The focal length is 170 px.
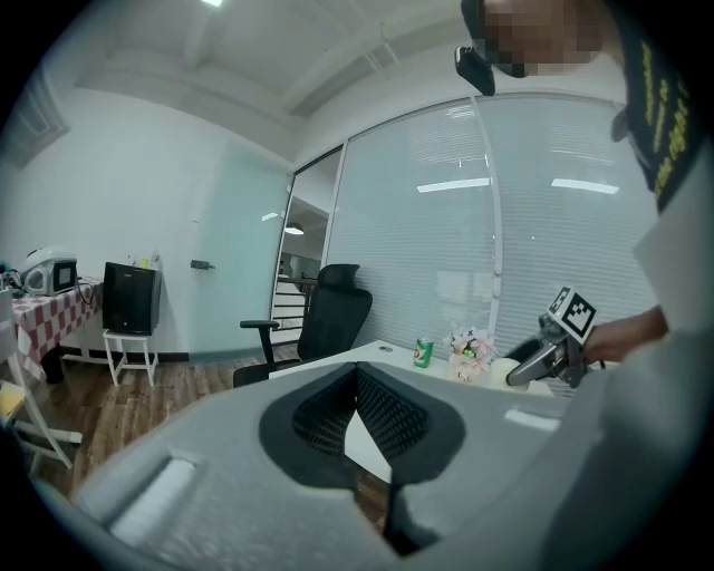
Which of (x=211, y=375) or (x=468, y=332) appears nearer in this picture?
(x=468, y=332)

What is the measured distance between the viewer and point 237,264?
5.144ft

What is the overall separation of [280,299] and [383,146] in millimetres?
2075

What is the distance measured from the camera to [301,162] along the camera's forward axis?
70.56 inches

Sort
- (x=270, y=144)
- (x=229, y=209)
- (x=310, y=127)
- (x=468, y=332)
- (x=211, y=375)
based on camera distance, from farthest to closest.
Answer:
(x=310, y=127)
(x=270, y=144)
(x=229, y=209)
(x=211, y=375)
(x=468, y=332)

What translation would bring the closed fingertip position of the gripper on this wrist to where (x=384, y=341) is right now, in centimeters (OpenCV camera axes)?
(14.5, 26.8, 75.7)

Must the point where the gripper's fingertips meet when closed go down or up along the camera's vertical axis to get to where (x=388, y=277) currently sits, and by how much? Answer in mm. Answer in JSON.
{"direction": "up", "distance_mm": 82}

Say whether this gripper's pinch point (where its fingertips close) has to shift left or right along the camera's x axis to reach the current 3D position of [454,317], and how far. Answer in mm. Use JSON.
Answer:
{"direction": "right", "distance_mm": 459}

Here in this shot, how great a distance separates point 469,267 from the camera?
0.701m

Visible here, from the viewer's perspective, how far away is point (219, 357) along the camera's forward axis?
4.739ft

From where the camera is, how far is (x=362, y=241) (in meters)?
1.107

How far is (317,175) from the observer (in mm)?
1720

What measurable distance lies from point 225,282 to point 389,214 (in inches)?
66.45

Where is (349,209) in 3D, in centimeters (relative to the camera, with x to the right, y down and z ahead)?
(-4.5, -54.7, 120.1)

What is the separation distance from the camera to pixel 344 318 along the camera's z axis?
924 mm

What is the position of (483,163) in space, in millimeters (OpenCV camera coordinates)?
(676, -629, 651)

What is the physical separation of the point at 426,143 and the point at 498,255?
32.89 inches

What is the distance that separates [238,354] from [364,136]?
2569mm

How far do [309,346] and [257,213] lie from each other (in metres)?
1.573

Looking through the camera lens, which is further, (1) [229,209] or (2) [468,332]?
(1) [229,209]

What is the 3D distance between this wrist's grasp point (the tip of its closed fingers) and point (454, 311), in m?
0.773

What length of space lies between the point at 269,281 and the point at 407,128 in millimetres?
2019

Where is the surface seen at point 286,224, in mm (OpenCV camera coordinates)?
(-859, -709, 1936)

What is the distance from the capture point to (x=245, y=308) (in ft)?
5.507

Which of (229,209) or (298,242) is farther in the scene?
(298,242)

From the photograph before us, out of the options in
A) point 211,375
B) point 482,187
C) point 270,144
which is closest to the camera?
point 482,187

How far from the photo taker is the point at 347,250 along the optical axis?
1178 mm
